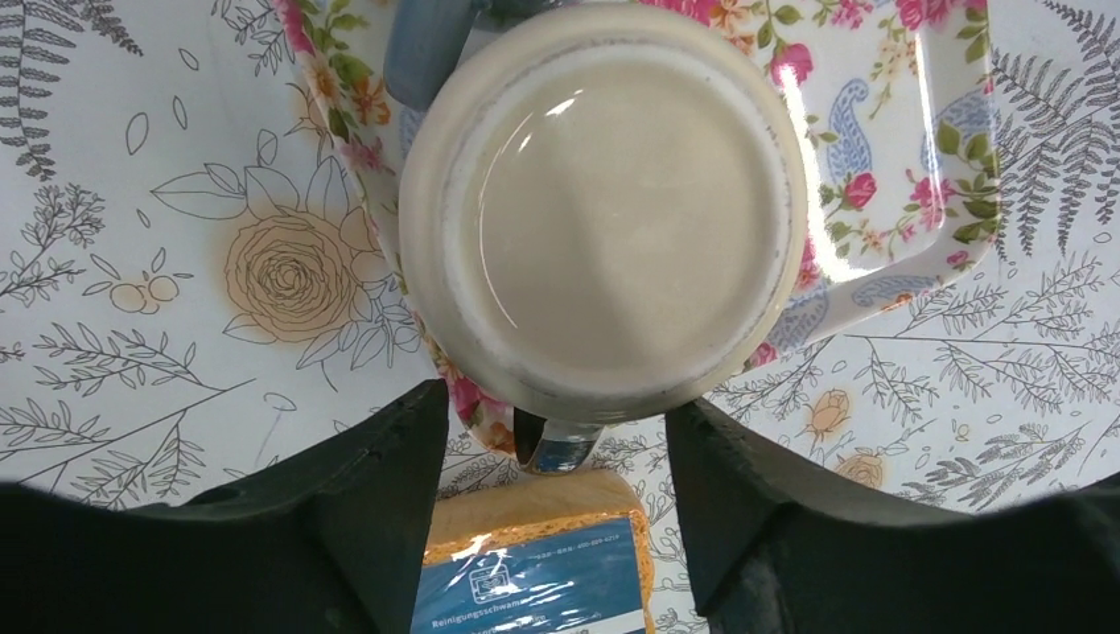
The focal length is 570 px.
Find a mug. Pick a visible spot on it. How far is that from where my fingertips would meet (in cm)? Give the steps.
Where the fingertips would meet: at (554, 394), depth ≈ 14.9 cm
Mug: at (659, 227), depth ≈ 11.0 cm
Forward = object depth − fingertip depth = 11.0 − 14.9 = -3.9 cm
Right of the fingertips ≈ 2.1 cm
Down from the fingertips ≈ -3.7 cm
Straight-line distance = √(forward² + right² + down²) = √((-3.9)² + 2.1² + (-3.7)²) = 5.8 cm
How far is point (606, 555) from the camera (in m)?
0.194
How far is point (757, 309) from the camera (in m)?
0.118
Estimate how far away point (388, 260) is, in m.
0.173
